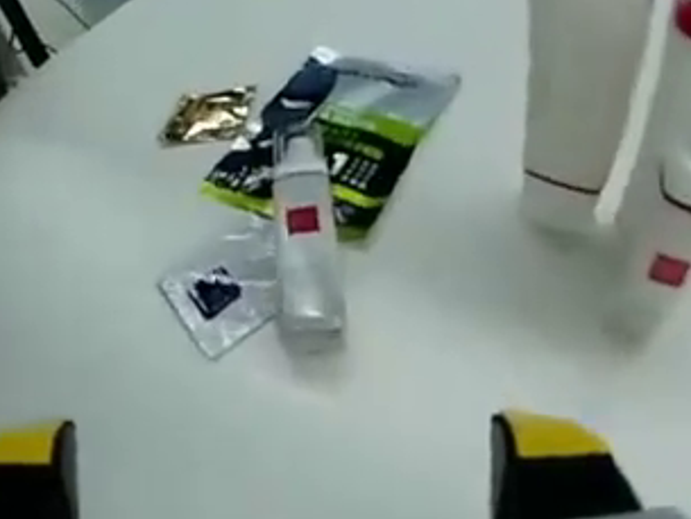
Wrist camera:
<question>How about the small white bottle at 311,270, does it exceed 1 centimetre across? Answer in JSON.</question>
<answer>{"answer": true}</answer>
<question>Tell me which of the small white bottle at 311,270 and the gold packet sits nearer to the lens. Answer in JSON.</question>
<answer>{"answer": "small white bottle"}</answer>
